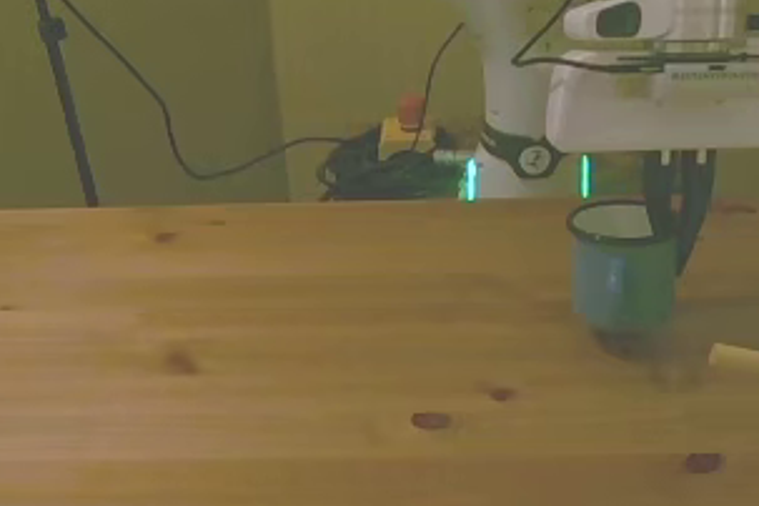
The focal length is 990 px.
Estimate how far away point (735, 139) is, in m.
0.73
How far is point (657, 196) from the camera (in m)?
0.74
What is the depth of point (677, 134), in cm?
72.3
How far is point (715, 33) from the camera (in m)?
0.68
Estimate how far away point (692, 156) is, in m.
0.73
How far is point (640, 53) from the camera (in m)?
0.70
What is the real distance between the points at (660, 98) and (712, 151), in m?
0.06
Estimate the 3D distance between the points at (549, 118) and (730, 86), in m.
0.13
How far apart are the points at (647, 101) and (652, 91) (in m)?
0.008
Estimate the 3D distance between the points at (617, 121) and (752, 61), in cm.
10.5
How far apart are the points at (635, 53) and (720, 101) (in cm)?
7.7
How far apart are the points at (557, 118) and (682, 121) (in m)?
0.09
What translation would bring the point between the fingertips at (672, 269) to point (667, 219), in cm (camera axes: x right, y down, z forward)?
-1.0, -3.8, -2.2
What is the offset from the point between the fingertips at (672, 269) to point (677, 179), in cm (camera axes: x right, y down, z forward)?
-0.5, -6.8, -3.0
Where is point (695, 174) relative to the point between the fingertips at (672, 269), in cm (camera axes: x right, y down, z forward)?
0.8, -7.1, -3.0
